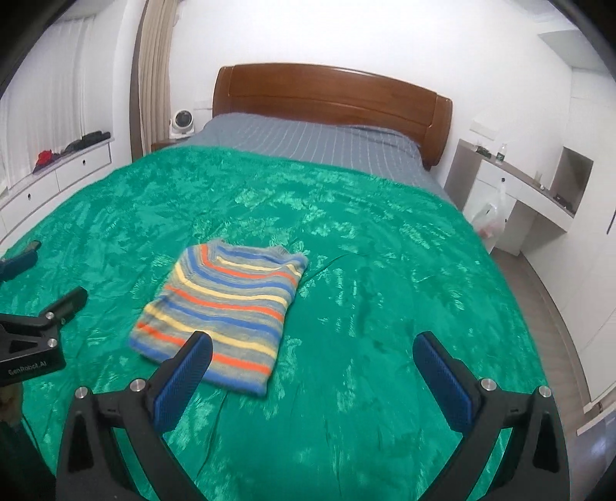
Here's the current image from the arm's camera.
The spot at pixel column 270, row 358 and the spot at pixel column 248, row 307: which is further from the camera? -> The spot at pixel column 248, row 307.
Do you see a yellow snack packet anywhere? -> No.
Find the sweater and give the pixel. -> column 227, row 312
